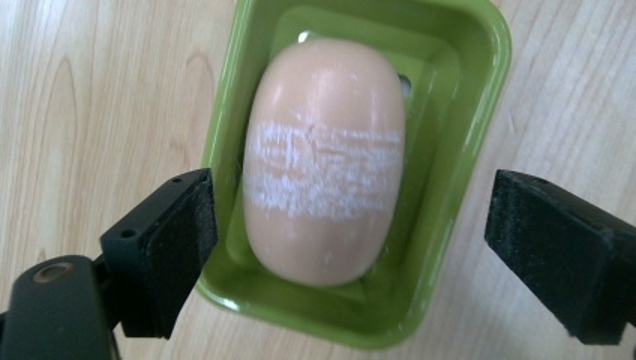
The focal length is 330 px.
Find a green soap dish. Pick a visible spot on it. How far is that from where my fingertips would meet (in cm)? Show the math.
Where the fingertips would meet: pixel (347, 185), depth ≈ 11.2 cm
Green soap dish: pixel (464, 90), depth ≈ 11.4 cm
Ahead = object depth - fingertip depth = 11.4 - 11.2 = 0.2 cm
Right of the fingertips ≈ 4.2 cm
Down from the fingertips ≈ -3.3 cm
Total distance = √(ahead² + right² + down²) = √(0.2² + 4.2² + (-3.3)²) = 5.3 cm
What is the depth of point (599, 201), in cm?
13.7
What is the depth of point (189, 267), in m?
0.080
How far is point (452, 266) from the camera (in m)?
0.148
